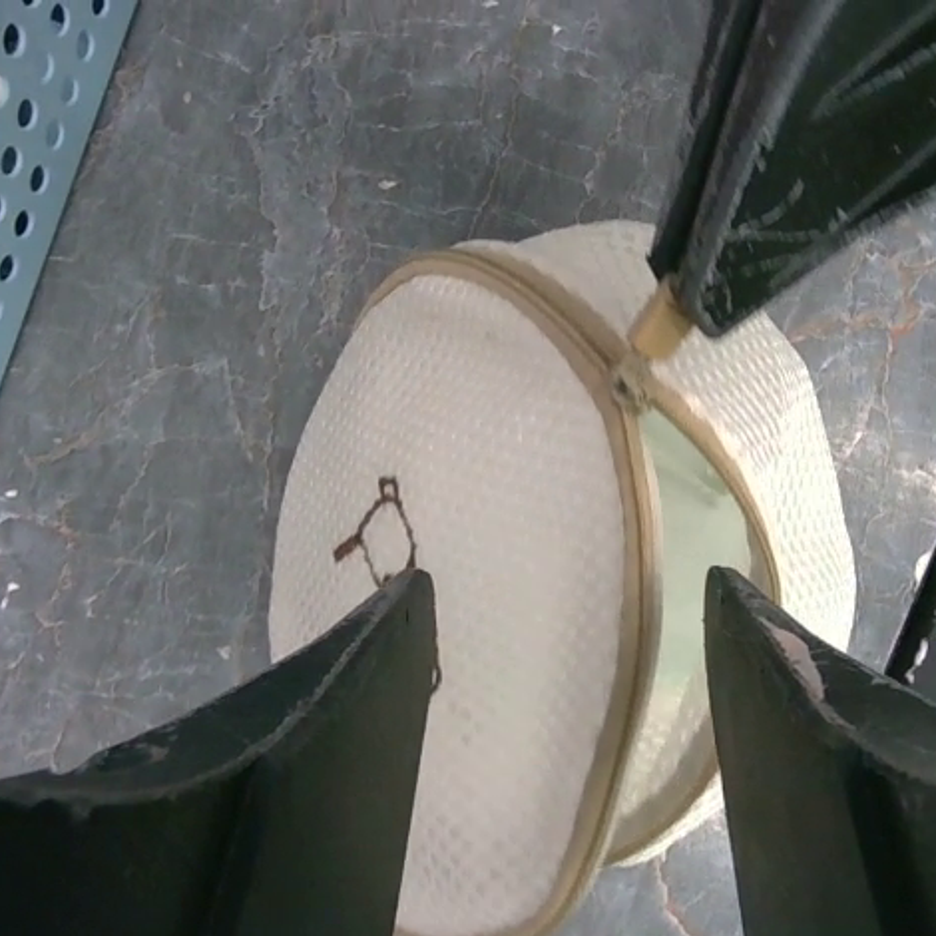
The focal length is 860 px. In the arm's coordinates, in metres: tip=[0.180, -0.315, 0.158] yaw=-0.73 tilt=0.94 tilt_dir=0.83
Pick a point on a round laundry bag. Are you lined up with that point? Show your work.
Round laundry bag: pixel (524, 463)
Where the gripper would land if lowered straight down: (566, 586)
Error right in the image ≈ -0.008 m
Error up in the image ≈ 0.022 m
Image right, in the arm's axes = (cos(yaw), sin(yaw)) = (cos(-0.73), sin(-0.73)) = (0.745, -0.667)
Image up, in the arm's axes = (-sin(yaw), cos(yaw)) = (0.667, 0.745)
Move = error right · image right + error up · image up = -0.008 · (0.745, -0.667) + 0.022 · (0.667, 0.745) = (0.009, 0.022) m
Goal = tip + move = (0.180, -0.315) + (0.009, 0.022) = (0.189, -0.293) m
Distance to move = √(0.009² + 0.022²) = 0.024 m
Lined up (within 0.02 m)? 0.024 ≥ 0.02, so no
